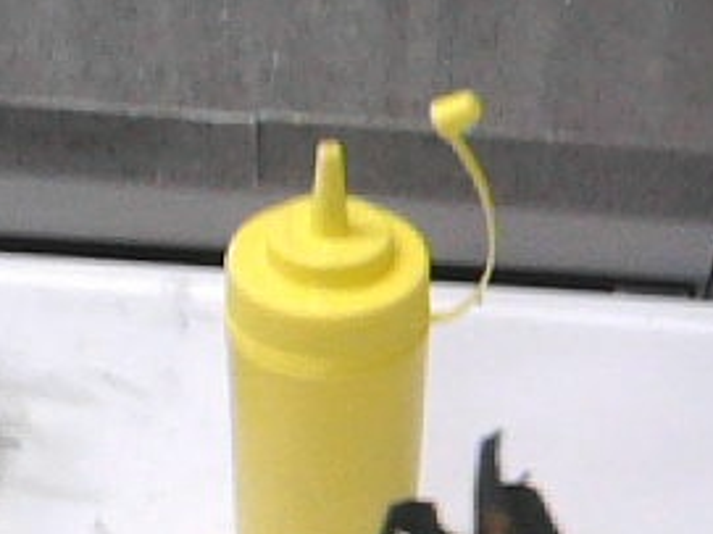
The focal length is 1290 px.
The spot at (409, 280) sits 376 millimeters from the camera.
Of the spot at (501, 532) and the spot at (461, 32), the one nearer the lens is the spot at (501, 532).
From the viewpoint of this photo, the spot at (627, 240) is 630 millimeters away.
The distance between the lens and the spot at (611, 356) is 601 millimeters.
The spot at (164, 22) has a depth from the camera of 667 millimeters.
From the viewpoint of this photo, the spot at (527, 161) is 593 millimeters away.
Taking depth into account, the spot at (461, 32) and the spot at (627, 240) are 142 millimeters apart.
